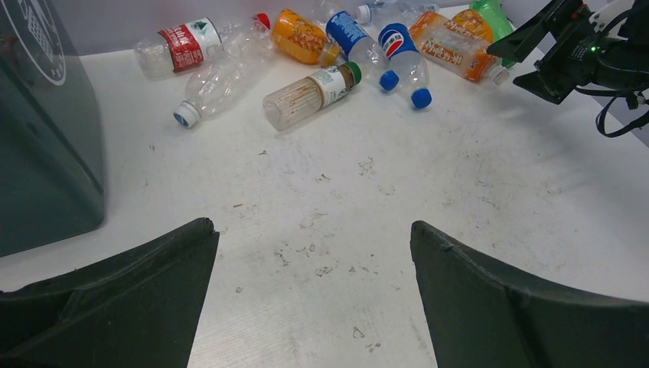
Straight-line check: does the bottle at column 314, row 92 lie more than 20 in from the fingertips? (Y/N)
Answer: N.
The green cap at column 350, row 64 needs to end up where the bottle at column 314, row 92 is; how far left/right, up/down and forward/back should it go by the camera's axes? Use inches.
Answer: 2.3 in to the left; 2.2 in down; 1.6 in back.
